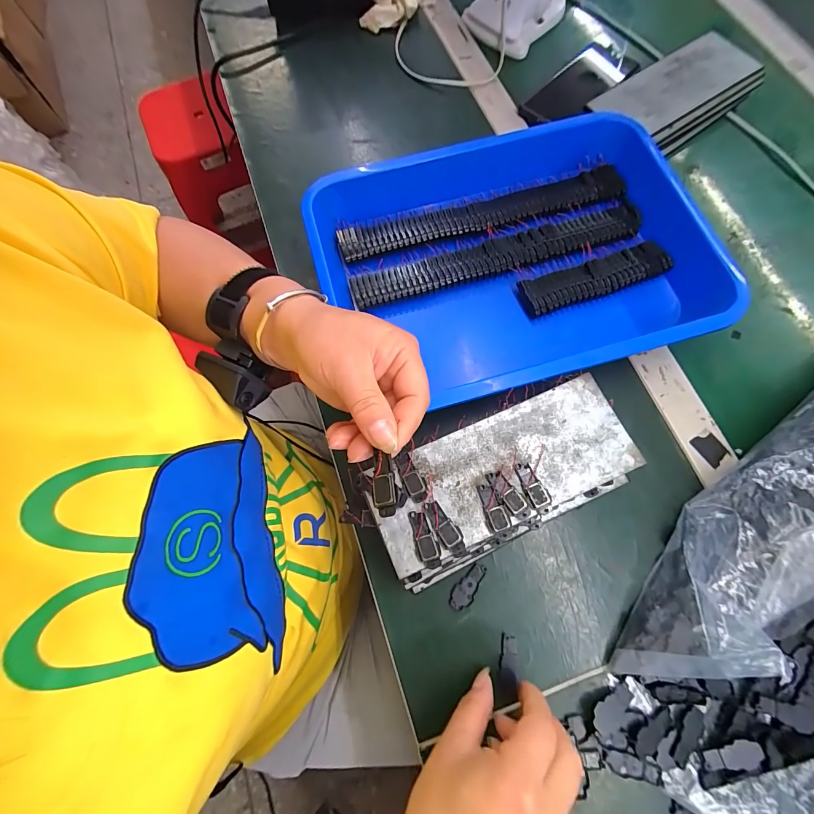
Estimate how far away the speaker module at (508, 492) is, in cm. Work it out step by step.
Edge pixels: (490, 473), (526, 517)
Physical size ≈ 4.1 cm
Apparent size = √((526 - 490)² + (517 - 473)²) = 57 px
Focal length ≈ 360 px
Depth = focal length · physical size / apparent size = 360 · 4.1 / 57 = 25.9 cm
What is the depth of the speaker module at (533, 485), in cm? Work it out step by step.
Edge pixels: (518, 463), (547, 511)
Physical size ≈ 4.1 cm
Apparent size = √((547 - 518)² + (511 - 463)²) = 56 px
Depth = focal length · physical size / apparent size = 360 · 4.1 / 56 = 26.4 cm
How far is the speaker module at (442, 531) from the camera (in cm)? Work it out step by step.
Edge pixels: (431, 501), (459, 555)
Physical size ≈ 4.3 cm
Apparent size = √((459 - 431)² + (555 - 501)²) = 61 px
Depth = focal length · physical size / apparent size = 360 · 4.3 / 61 = 25.4 cm
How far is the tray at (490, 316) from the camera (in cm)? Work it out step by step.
Edge pixels: (332, 303), (693, 203)
Physical size ≈ 37.0 cm
Apparent size = √((693 - 332)² + (303 - 203)²) = 375 px
Depth = focal length · physical size / apparent size = 360 · 37.0 / 375 = 35.5 cm
